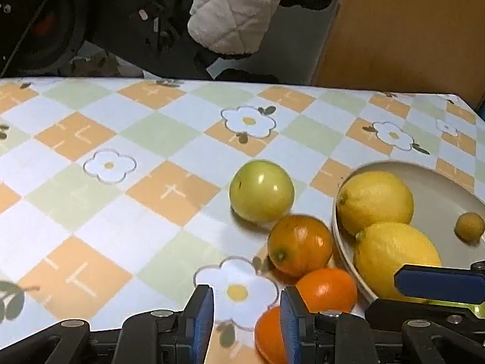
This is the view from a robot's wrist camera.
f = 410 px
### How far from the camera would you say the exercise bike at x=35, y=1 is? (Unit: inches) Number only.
36.8

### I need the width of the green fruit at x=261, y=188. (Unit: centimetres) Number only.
4.6

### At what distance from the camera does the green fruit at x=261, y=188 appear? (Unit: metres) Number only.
0.282

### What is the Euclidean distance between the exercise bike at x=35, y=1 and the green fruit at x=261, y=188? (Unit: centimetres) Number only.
104.2

